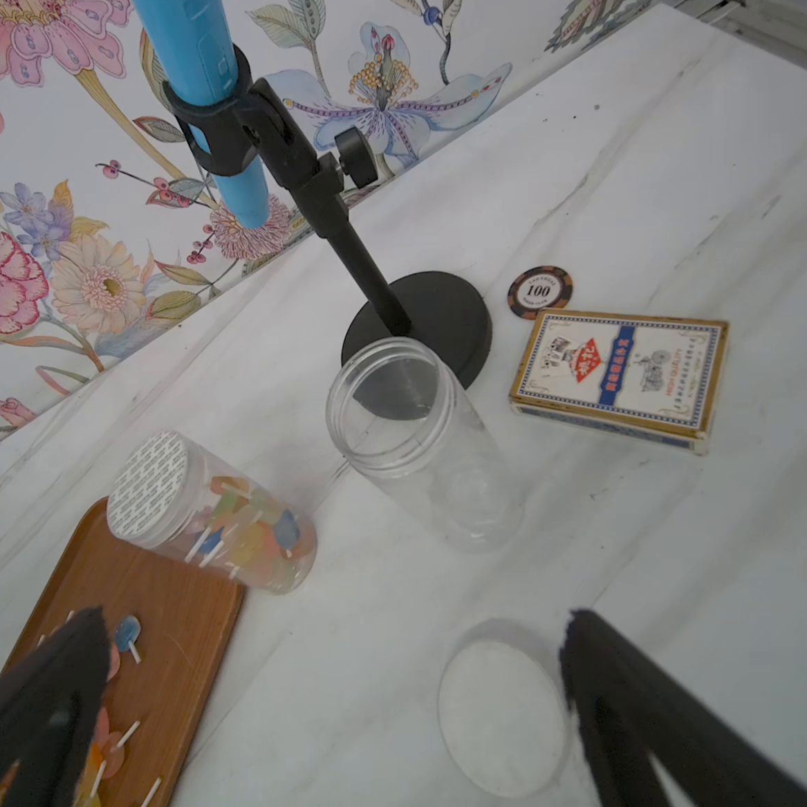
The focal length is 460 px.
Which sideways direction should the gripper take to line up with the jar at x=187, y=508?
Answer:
left
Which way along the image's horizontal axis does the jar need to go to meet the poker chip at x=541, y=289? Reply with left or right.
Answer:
right
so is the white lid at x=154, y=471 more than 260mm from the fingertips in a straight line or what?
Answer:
no
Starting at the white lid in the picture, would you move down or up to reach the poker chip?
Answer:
up
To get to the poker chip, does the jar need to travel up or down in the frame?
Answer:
up
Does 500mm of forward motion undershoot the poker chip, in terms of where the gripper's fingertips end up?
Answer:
no
